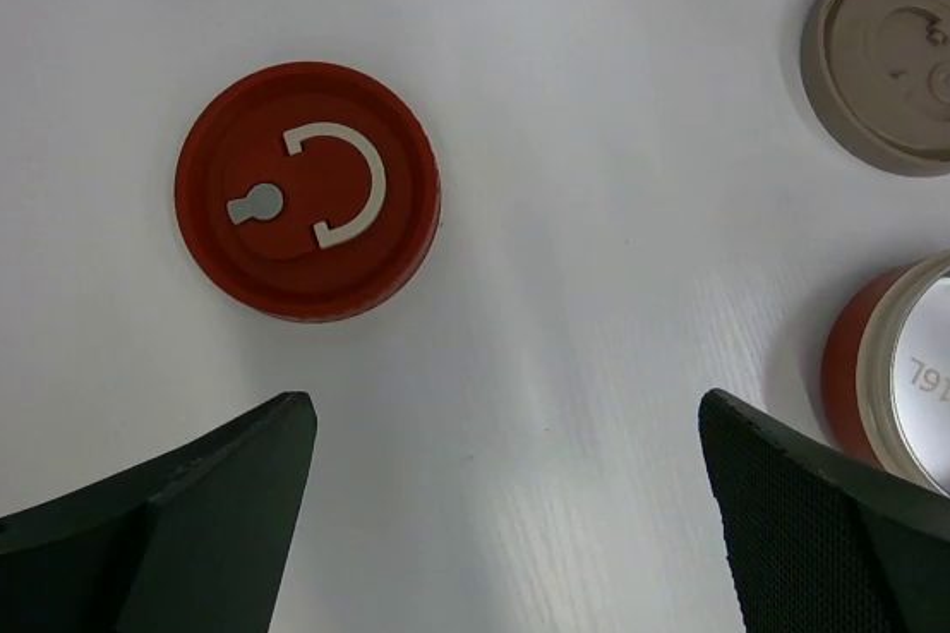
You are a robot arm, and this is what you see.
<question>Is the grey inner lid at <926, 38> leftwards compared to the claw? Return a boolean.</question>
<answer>False</answer>
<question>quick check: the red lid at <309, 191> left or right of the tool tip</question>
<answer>My answer: left.</answer>
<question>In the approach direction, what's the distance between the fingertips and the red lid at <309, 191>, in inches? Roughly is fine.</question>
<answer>Approx. 6 in.</answer>
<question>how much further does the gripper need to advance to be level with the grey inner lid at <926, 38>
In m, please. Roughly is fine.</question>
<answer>0.23 m or so.</answer>
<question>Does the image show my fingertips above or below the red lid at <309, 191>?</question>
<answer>The fingertips appear below the red lid at <309, 191> in the image.</answer>
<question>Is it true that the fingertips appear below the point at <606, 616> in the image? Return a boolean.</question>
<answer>False.</answer>
